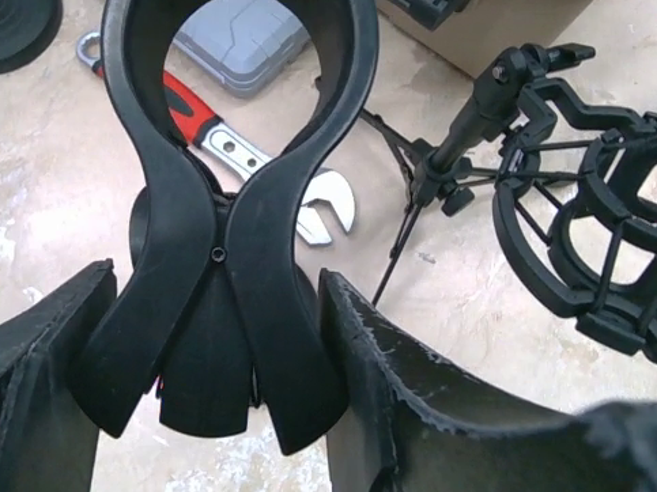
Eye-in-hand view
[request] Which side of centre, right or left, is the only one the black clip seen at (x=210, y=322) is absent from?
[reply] right
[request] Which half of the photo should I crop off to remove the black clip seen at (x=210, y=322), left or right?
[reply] left
